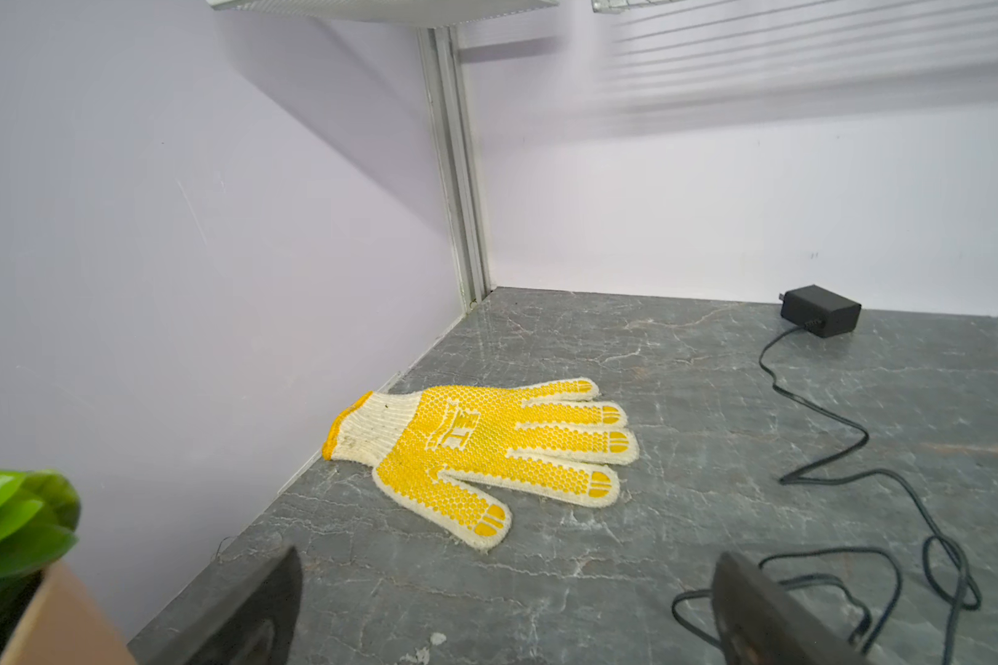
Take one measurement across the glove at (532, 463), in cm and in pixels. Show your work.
Actual size ≈ 18.5 cm
Endpoints: (373, 473), (636, 458)
Size in pixels = √((636 − 373)² + (473 − 458)²) = 263 px
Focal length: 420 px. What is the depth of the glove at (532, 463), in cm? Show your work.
Distance from the camera = focal length × actual size ÷ size in pixels = 420 × 18.5 ÷ 263 = 29.5 cm
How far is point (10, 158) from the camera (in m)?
0.214
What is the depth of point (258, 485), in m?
0.349
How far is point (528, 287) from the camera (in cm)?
59.1
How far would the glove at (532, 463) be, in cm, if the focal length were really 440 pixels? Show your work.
Distance from the camera = focal length × actual size ÷ size in pixels = 440 × 18.5 ÷ 263 = 31.0 cm
